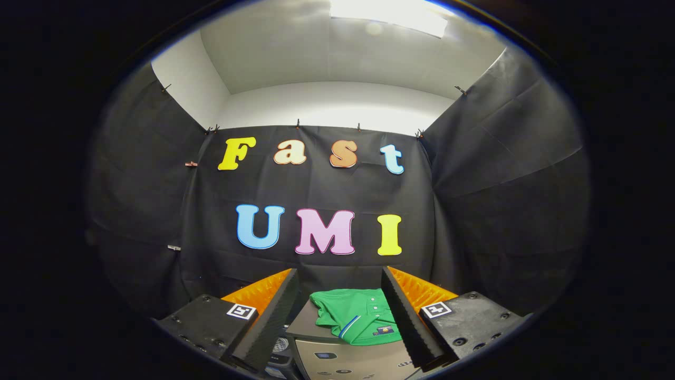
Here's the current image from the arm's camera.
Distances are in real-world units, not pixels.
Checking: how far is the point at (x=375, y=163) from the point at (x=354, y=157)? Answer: 165 millimetres
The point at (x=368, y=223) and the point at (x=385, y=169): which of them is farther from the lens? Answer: the point at (x=385, y=169)
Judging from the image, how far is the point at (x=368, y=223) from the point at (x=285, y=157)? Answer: 797 millimetres
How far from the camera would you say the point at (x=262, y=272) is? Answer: 869 millimetres
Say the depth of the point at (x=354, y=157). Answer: 1247 millimetres
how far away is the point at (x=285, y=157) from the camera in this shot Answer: 1192 millimetres
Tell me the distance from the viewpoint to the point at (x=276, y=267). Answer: 894 millimetres
